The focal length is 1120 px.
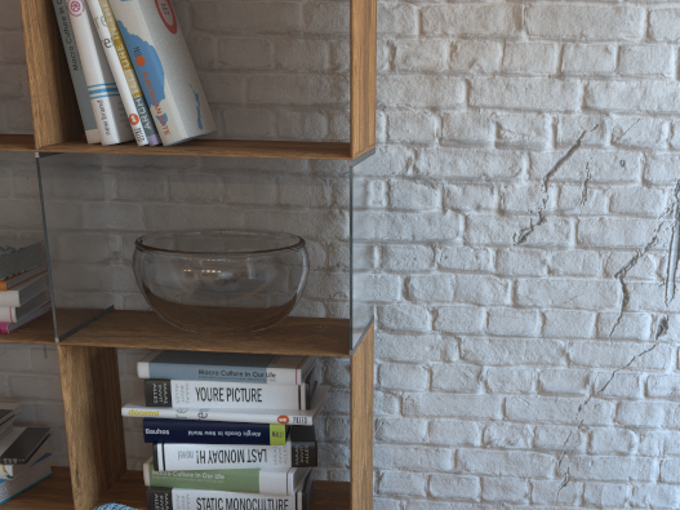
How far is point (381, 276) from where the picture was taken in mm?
2844

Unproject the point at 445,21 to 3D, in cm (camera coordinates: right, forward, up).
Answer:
(24, 273, 50)

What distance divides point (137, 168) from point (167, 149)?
1.46ft

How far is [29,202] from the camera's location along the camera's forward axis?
295 centimetres

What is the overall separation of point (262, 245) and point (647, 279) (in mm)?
932

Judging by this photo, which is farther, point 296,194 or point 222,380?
point 296,194

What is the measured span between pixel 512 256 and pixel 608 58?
476mm

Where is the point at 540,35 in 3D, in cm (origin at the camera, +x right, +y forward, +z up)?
(45, 271, 47)

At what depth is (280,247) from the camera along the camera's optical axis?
282cm

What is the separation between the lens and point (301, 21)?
2783 mm

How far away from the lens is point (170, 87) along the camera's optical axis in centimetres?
252

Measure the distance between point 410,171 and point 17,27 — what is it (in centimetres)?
97

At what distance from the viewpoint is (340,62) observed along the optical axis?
278cm

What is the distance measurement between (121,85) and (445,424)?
1.10 metres

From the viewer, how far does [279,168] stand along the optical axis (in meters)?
2.84

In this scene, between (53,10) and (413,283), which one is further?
(413,283)

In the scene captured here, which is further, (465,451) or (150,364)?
(465,451)

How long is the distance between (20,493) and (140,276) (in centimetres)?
66

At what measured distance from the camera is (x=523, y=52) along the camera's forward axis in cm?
272

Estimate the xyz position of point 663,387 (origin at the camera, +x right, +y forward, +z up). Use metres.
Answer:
(0.80, 2.78, -0.32)

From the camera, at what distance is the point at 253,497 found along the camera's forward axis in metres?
2.62
